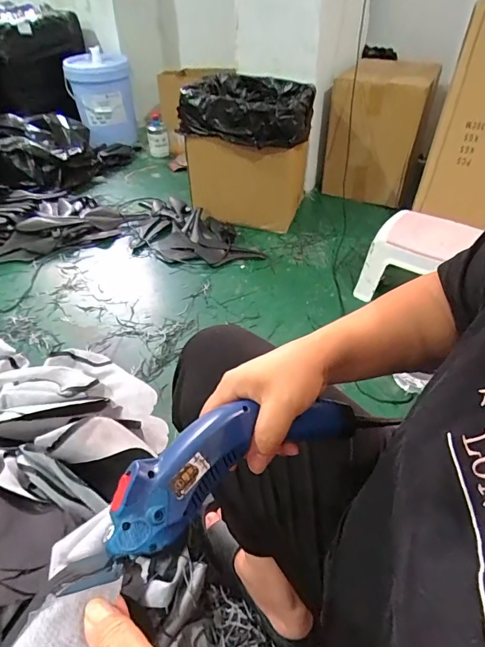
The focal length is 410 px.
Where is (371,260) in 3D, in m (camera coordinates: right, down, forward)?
(0.348, -0.169, 1.100)

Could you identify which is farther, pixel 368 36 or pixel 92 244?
pixel 368 36

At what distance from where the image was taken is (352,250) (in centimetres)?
137.0

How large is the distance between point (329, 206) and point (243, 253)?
43.9cm

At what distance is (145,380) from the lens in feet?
3.229

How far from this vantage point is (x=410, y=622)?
0.683ft

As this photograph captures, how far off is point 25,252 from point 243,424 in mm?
1299

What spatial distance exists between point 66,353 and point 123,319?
20.4 cm

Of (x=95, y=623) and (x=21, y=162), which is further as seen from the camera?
(x=21, y=162)

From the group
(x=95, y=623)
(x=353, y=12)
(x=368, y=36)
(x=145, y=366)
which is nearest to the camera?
(x=95, y=623)

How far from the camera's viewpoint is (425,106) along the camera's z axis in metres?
1.410

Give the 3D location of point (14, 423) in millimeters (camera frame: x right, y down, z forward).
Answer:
(-432, 189, 774)

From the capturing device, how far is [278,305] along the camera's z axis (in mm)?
1174

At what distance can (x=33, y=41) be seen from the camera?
6.425ft

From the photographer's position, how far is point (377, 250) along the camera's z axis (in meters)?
1.090

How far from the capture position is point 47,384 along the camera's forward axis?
88.9 centimetres

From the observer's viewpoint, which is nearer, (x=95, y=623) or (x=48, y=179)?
(x=95, y=623)

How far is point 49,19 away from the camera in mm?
1825

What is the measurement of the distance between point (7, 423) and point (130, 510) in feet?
2.097

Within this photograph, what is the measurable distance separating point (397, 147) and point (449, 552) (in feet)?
5.047

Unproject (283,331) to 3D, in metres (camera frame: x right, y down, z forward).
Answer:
(0.110, 0.023, 1.111)

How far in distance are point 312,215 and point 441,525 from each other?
1.408 metres

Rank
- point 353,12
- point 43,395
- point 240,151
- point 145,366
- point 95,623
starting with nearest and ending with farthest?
point 95,623 → point 43,395 → point 145,366 → point 240,151 → point 353,12
